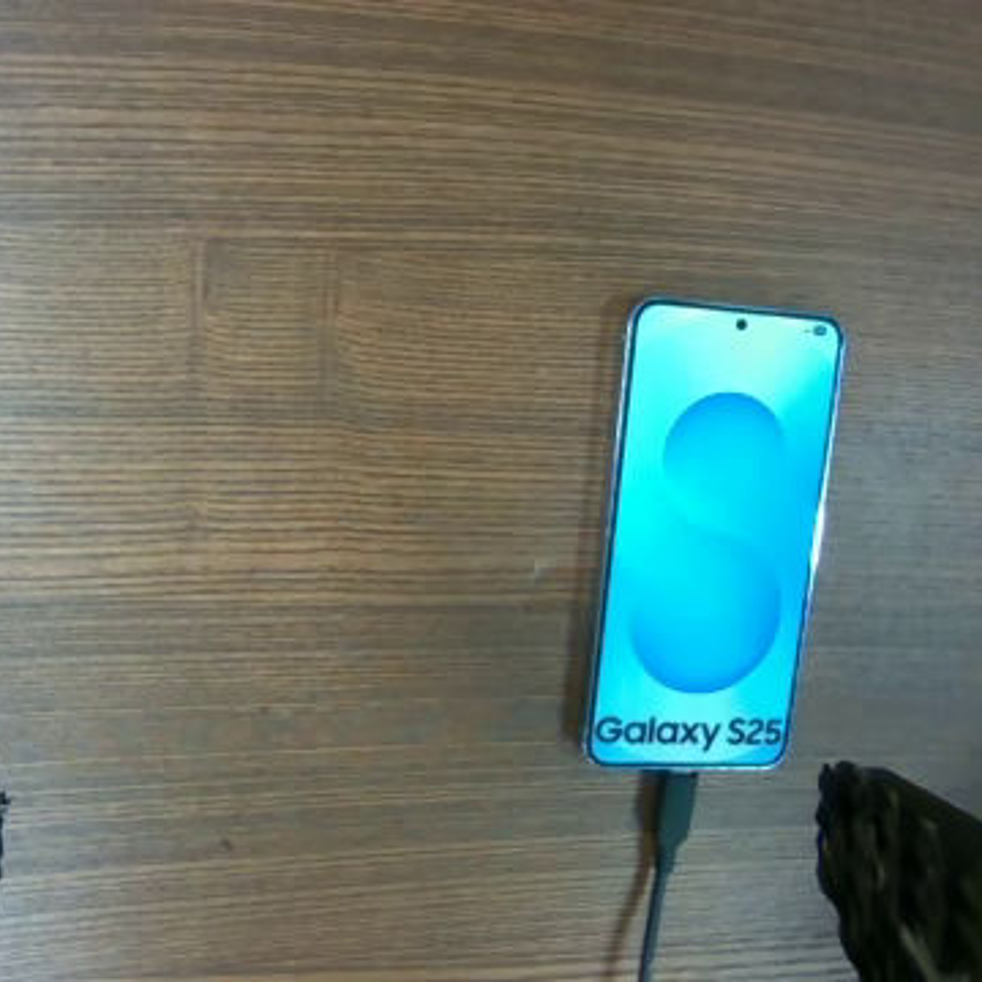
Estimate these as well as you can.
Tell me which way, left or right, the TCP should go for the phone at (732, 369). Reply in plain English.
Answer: Pretty sure it's right.
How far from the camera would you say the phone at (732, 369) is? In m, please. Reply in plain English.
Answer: It's 0.266 meters away.
